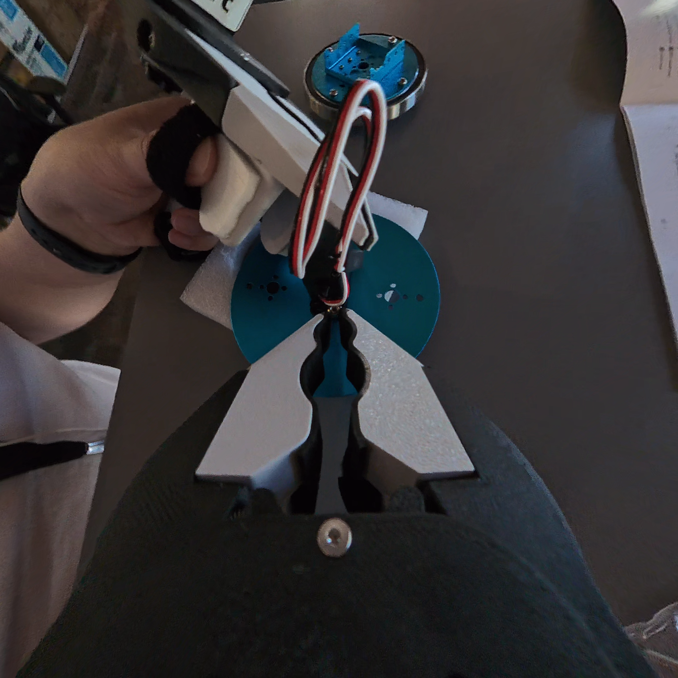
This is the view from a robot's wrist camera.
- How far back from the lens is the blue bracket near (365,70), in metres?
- 0.216 metres or so.
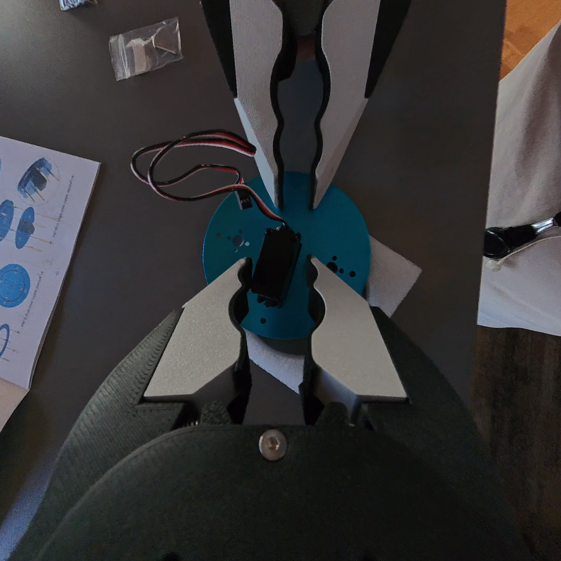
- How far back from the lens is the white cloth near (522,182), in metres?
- 0.208 metres or so.
